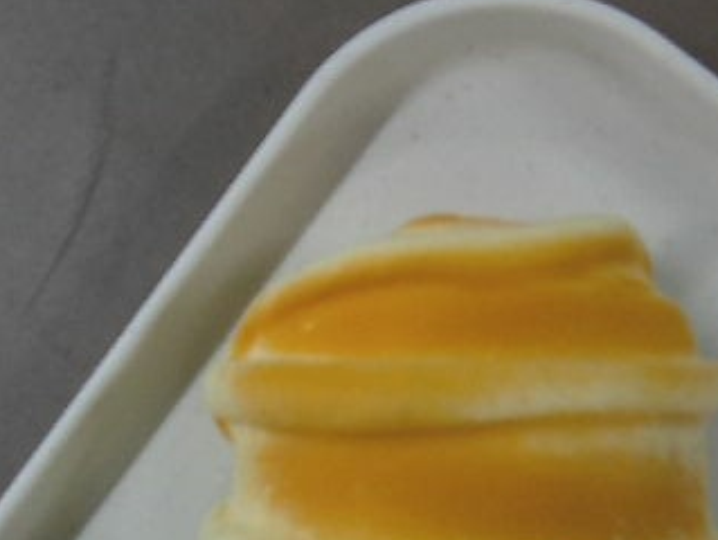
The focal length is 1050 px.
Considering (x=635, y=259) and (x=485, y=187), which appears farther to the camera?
(x=485, y=187)

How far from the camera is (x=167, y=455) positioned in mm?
153

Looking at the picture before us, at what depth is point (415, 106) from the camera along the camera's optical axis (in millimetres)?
152

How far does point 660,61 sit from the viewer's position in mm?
144

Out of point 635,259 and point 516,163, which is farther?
point 516,163

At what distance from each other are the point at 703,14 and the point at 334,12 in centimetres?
5.3

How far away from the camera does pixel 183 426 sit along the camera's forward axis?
0.501ft

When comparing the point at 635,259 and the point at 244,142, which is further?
the point at 244,142

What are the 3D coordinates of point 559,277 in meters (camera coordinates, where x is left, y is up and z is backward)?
(-0.023, -0.001, -0.121)

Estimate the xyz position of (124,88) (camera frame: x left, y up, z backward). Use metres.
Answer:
(0.035, 0.027, -0.158)

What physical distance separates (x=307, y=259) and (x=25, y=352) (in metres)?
0.045

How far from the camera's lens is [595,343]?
117mm

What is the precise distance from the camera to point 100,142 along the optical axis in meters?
0.158

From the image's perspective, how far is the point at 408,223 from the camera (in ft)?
0.500

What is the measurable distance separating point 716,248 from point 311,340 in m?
0.064

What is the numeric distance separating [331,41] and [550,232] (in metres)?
0.052

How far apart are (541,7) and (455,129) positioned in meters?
0.020

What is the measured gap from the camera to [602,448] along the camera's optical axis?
0.114 m

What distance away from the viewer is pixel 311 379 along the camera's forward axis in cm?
11.8

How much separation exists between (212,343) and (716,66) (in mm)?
83

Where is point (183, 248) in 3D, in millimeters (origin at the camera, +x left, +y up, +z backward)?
(26, 3, -157)
